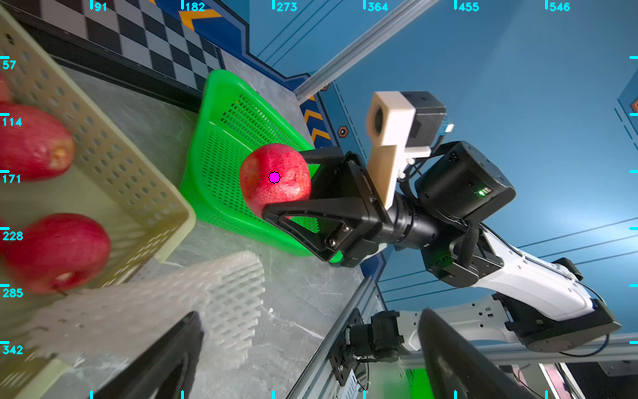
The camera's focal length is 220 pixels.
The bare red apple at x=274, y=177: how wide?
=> Around 5.7 cm across.
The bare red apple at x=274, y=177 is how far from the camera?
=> The depth is 17.1 cm.
